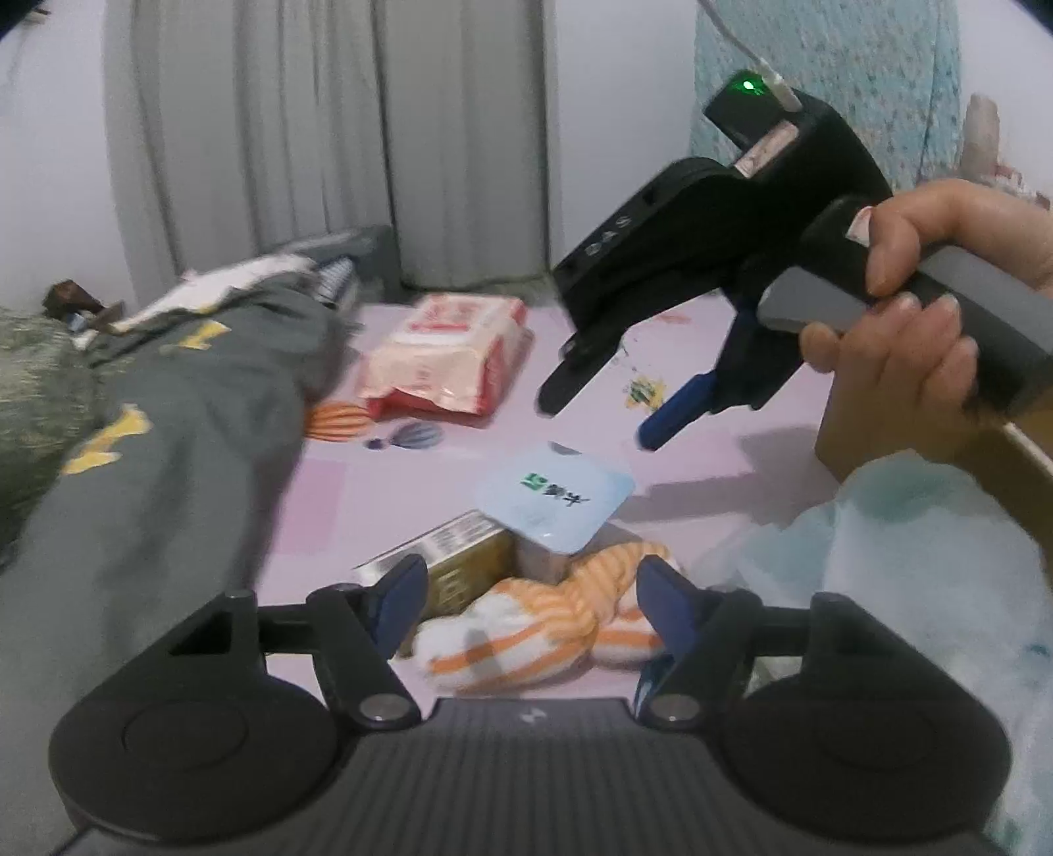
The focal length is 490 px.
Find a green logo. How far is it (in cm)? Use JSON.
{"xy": [534, 482], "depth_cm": 24.0}
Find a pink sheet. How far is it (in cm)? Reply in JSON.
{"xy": [692, 461], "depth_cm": 34.6}
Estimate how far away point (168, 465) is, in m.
0.240
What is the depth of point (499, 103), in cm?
178.5
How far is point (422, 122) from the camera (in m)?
1.815
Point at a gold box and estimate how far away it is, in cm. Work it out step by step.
Location: (455, 562)
Edge pixels: (424, 533), (461, 609)
Size in the image = sqrt((461 - 424)^2 + (609 - 533)^2) = 85 px
Physical size: about 3.9 cm
Depth = focal length * physical size / size in the image = 490 * 3.9 / 85 = 22.5 cm
